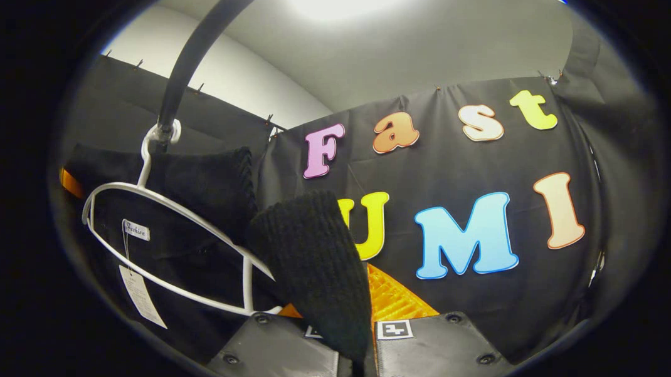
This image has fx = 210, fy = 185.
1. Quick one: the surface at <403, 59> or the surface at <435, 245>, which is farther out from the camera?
surface at <403, 59>
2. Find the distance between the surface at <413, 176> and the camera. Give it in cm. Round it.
73
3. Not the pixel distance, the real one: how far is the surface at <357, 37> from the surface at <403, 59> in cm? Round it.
62
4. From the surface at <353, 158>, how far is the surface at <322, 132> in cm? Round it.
33
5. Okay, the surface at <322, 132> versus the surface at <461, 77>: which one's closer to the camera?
surface at <322, 132>
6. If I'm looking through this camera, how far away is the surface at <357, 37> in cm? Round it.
163
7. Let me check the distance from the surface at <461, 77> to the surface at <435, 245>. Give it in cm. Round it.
241
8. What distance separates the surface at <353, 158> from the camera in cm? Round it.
94
